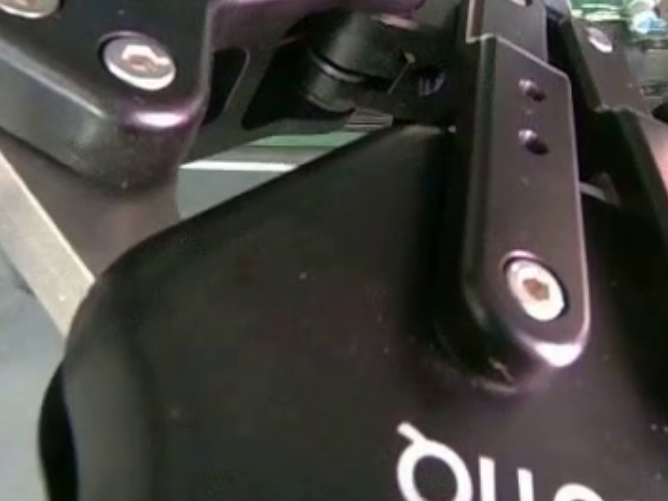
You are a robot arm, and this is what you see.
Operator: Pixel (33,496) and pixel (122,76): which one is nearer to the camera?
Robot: Pixel (122,76).
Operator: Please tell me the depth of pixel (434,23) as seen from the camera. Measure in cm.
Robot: 10.7 cm.
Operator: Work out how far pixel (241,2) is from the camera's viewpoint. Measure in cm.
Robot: 8.6 cm.
